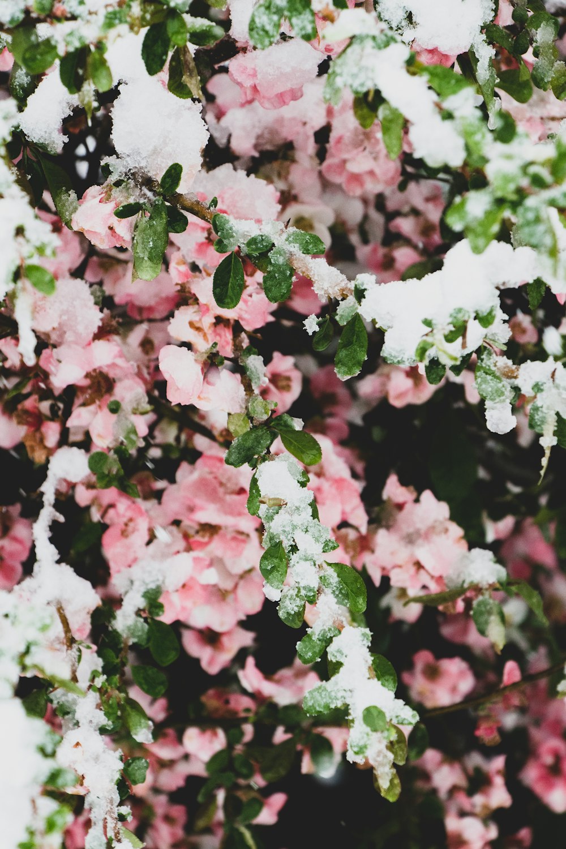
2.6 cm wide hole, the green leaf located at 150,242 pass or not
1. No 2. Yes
2
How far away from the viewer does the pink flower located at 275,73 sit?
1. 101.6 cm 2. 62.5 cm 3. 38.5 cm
3
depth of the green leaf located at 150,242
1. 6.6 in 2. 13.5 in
2
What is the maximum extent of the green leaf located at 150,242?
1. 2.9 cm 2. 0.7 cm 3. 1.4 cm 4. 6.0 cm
1
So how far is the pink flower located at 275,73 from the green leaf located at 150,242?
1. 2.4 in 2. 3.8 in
2
